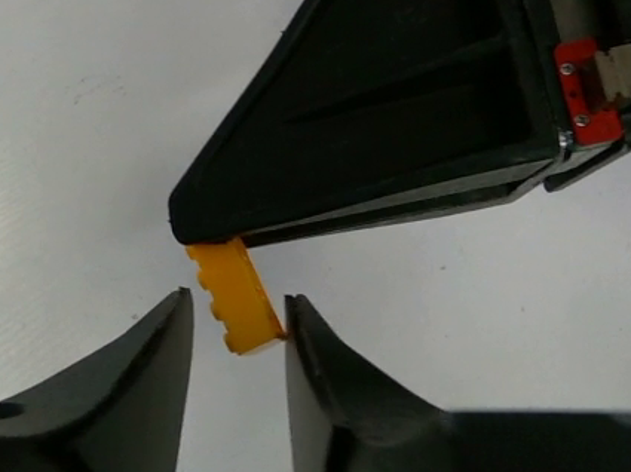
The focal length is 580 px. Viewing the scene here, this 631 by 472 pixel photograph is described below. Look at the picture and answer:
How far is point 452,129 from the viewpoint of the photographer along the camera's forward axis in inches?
4.81

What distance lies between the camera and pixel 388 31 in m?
0.13

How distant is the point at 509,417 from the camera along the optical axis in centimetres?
3.5

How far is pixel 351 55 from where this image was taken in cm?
12.7

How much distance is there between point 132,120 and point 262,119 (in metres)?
0.17

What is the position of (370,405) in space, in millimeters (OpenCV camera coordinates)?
(7, 23, 79)

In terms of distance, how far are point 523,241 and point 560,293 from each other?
4.7 cm

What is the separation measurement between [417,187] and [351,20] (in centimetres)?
4.1

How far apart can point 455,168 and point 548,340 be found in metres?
0.32

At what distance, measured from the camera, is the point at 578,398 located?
1.347ft

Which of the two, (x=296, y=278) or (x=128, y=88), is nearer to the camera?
(x=128, y=88)

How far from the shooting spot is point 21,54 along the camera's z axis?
258 mm

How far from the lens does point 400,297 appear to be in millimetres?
348

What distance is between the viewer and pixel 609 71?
0.337 feet

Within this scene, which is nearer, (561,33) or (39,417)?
(39,417)

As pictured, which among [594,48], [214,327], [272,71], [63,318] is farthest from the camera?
[214,327]

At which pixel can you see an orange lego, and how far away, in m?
(233,297), 0.139 m

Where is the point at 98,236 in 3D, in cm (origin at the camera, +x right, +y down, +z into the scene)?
(-10.6, 0.0, 27.6)
